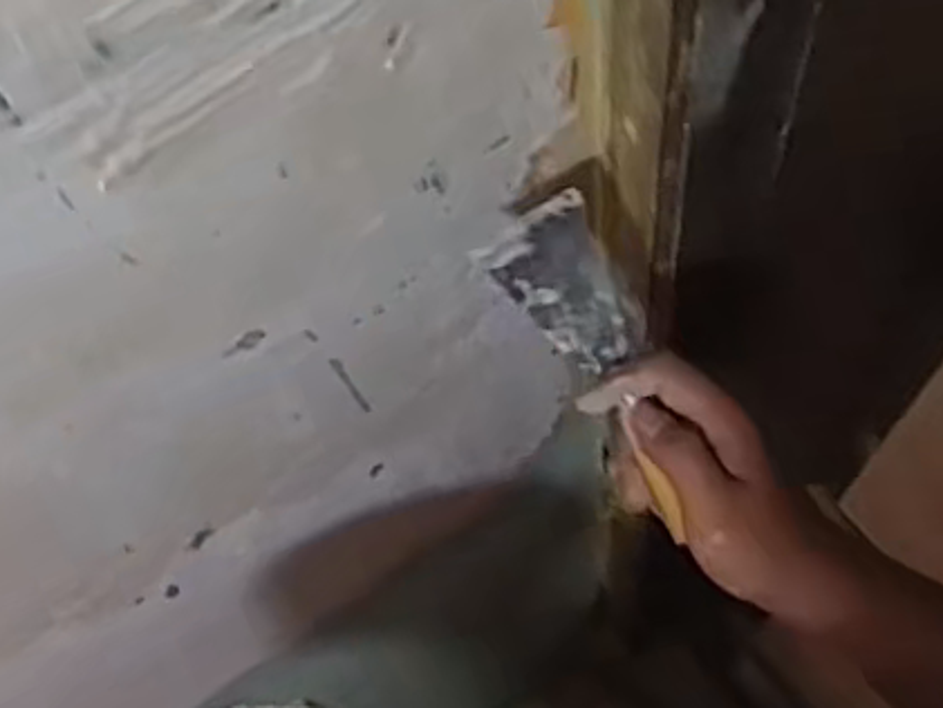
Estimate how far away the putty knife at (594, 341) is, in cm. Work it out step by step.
Opposite edges: (483, 247), (686, 541)
Real size across the line of sight ≈ 15.9 cm
Size in pixels = √((686 - 483)² + (541 - 247)²) = 357 px
Focal length ≈ 1260 px
Distance from the camera = focal length × real size / size in pixels = 1260 × 15.9 / 357 = 56.1 cm
